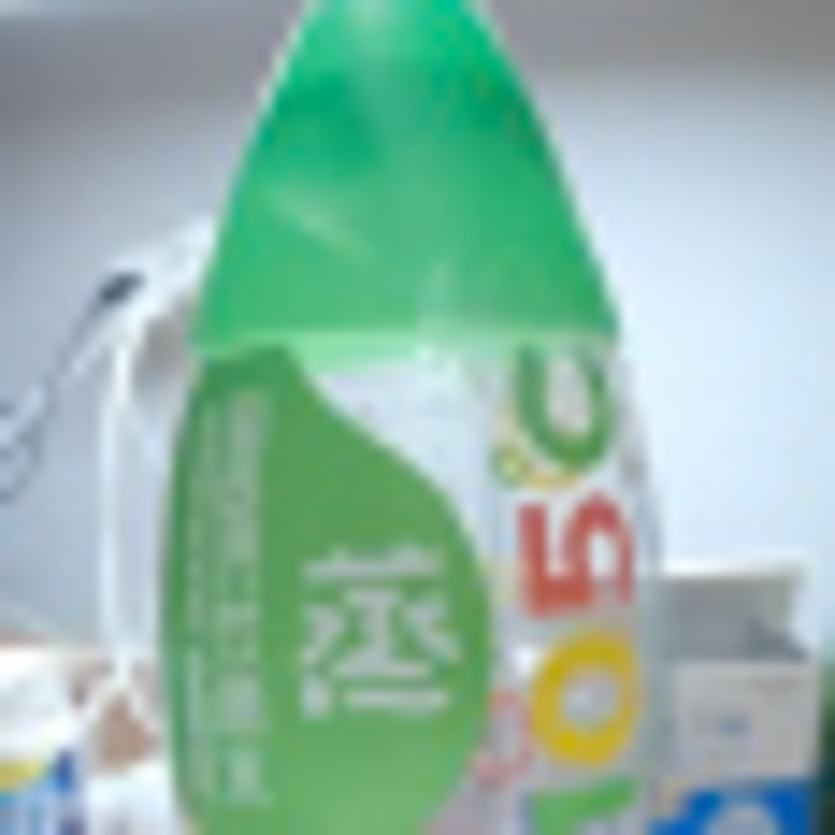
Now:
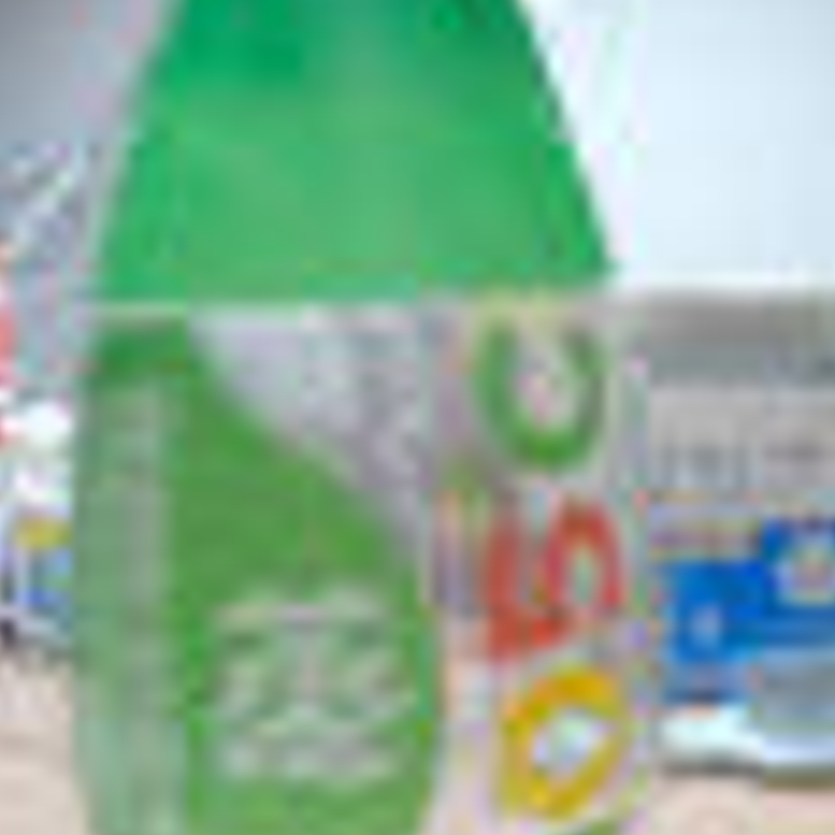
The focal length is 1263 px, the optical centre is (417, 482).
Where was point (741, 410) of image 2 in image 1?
[675, 688]
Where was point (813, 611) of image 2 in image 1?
out of view
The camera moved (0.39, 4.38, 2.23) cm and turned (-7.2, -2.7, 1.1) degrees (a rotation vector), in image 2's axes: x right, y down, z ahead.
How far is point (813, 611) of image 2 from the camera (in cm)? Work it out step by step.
Match in image 1: out of view, so can't triangulate
Depth by eye ≈ 47.0 cm
